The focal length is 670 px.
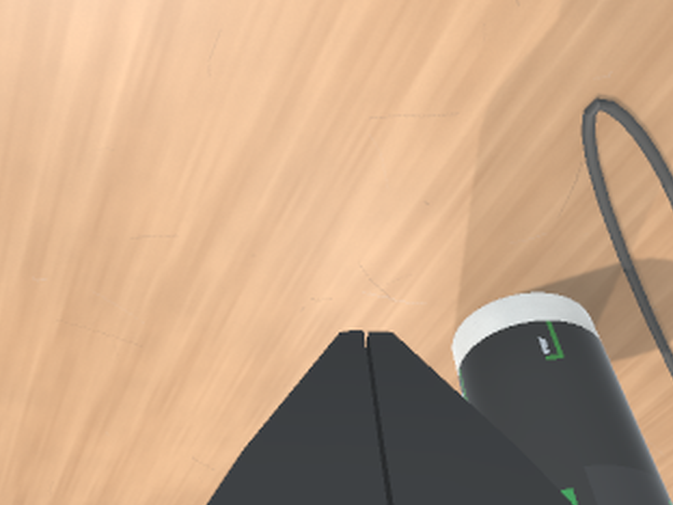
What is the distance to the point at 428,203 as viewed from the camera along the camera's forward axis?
0.249m

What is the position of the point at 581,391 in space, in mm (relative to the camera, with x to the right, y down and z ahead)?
(88, 49, 250)

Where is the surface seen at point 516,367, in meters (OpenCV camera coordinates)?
(0.068, 0.043, 0.262)

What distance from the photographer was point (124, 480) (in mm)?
375

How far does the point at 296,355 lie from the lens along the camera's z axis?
306mm

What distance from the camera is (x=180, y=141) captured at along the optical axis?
225 millimetres

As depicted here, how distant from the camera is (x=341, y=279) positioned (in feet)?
0.901

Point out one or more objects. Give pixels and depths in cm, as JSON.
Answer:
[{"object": "bottle", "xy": [579, 430], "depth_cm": 23.8}]

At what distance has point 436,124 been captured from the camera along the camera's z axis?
22.5 cm

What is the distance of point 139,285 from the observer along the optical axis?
0.893ft

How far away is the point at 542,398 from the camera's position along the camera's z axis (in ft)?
0.818
